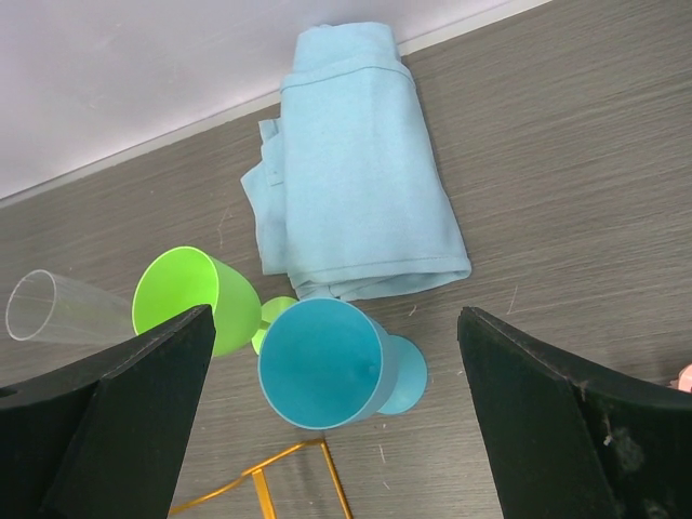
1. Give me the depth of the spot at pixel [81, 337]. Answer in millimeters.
348 millimeters
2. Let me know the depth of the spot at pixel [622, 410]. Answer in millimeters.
63 millimeters
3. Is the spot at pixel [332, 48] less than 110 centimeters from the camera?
yep
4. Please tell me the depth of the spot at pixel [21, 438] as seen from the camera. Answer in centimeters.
6.1 centimeters
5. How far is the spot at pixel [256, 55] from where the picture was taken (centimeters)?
53.5 centimeters
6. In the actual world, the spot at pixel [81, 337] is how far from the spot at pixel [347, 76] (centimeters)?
35.3 centimeters
